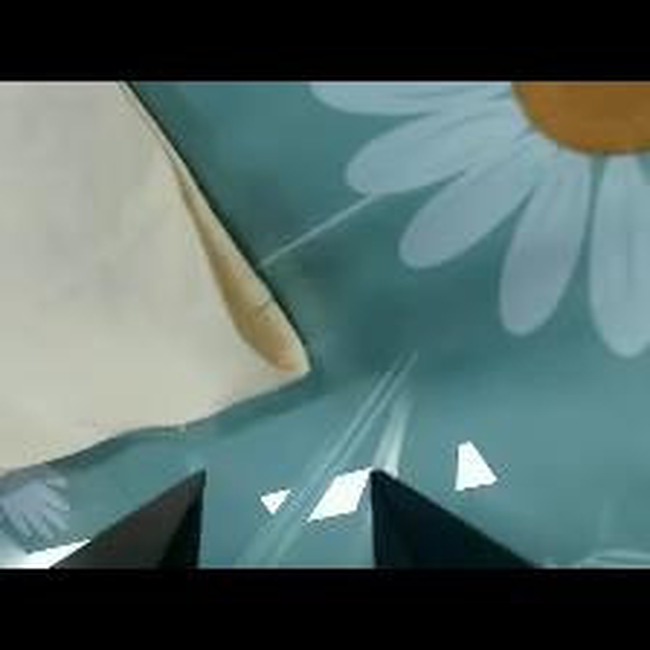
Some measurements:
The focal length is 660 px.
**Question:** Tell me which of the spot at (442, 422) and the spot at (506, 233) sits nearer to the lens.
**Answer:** the spot at (506, 233)

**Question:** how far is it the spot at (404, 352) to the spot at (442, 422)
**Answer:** approximately 2.5 centimeters

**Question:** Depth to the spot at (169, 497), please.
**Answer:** approximately 17.0 centimeters

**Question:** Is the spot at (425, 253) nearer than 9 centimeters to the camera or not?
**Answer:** no

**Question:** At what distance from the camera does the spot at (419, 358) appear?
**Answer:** approximately 18.7 centimeters

